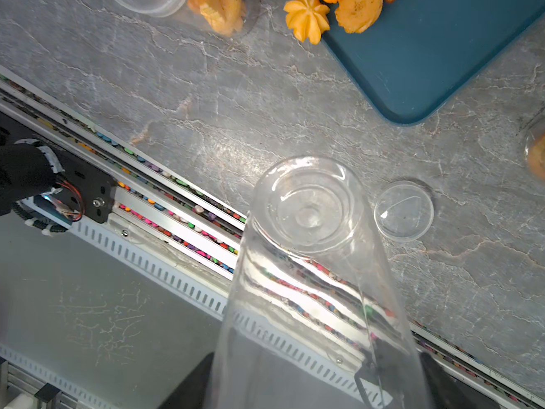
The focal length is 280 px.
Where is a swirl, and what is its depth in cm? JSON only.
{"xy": [307, 21], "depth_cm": 24.9}
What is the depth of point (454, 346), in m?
0.371
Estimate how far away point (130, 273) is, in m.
0.422
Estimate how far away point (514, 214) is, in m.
0.299
